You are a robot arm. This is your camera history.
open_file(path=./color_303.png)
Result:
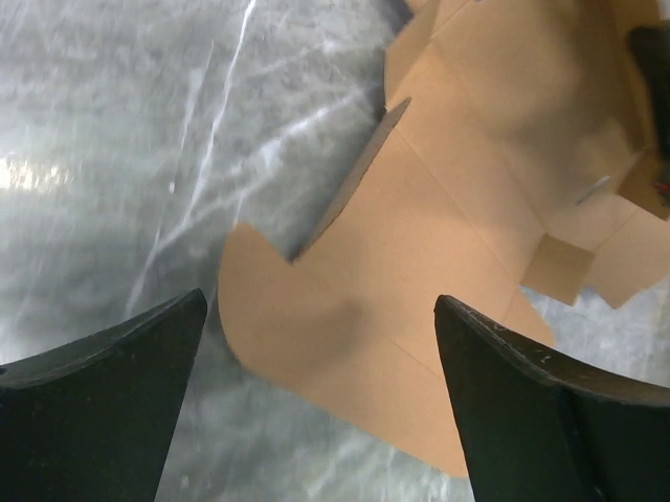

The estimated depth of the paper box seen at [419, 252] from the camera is 24.0 cm.
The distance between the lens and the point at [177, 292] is 17.0 cm.
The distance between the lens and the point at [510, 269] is 29.3 cm.
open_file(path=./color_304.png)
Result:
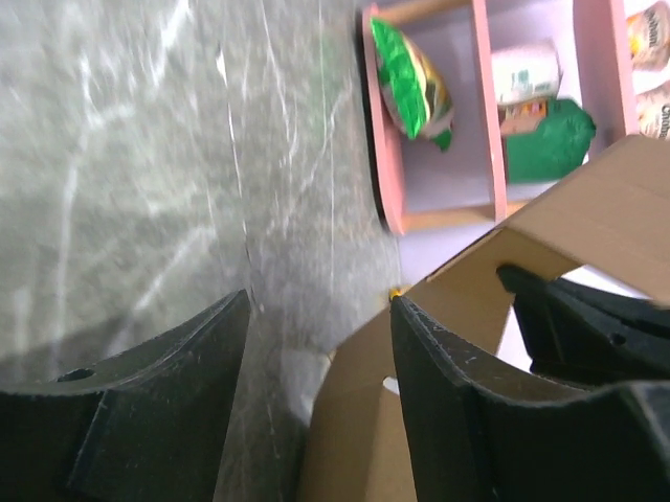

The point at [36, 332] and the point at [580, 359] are 29.8 cm apart.
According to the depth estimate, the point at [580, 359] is 26.9 cm from the camera.
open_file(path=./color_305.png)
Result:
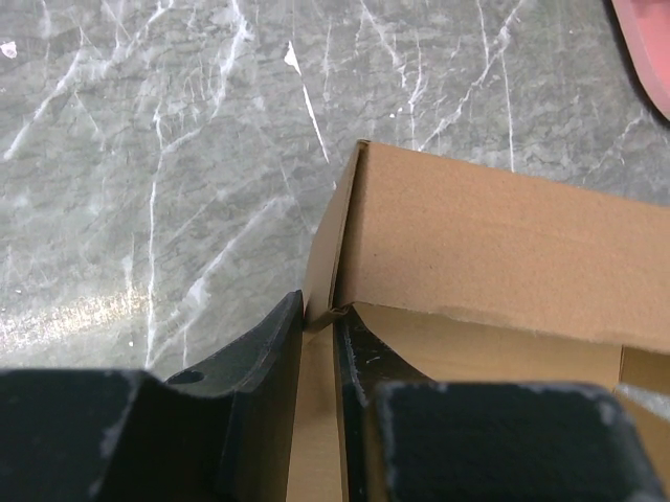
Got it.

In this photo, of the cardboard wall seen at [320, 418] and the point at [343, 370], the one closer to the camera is the point at [343, 370].
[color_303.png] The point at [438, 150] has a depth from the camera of 24.1 cm.
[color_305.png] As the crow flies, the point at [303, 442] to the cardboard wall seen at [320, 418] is 1.4 cm.
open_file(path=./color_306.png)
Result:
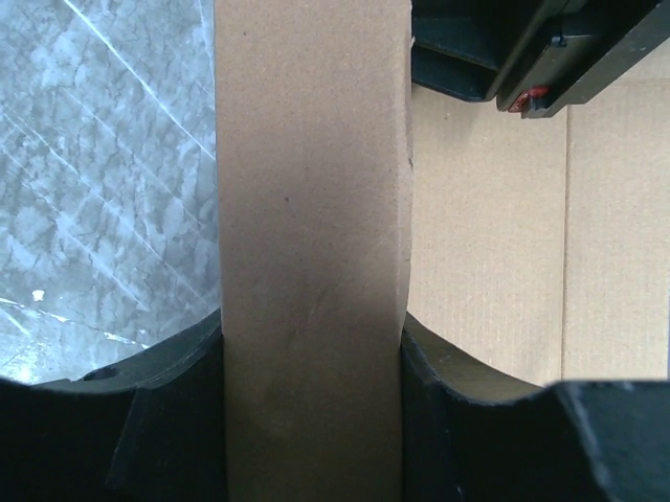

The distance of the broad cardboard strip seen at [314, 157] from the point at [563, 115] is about 15.5 cm.
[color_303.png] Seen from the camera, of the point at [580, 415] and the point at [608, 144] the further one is the point at [608, 144].
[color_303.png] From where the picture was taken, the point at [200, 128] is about 17.2 cm away.
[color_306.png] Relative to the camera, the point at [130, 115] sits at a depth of 27.4 cm.
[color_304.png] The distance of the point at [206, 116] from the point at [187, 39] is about 4.2 cm.
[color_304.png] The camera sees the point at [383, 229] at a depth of 70.3 cm.
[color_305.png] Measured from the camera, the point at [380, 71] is 33.7 cm away.
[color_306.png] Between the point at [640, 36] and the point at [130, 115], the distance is 27.8 cm.
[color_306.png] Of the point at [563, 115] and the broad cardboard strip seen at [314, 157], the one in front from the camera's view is the broad cardboard strip seen at [314, 157].
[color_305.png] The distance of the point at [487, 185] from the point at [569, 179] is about 34.2 cm.
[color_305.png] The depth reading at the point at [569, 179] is 39.7 cm.
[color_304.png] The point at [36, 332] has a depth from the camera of 13.6 cm.
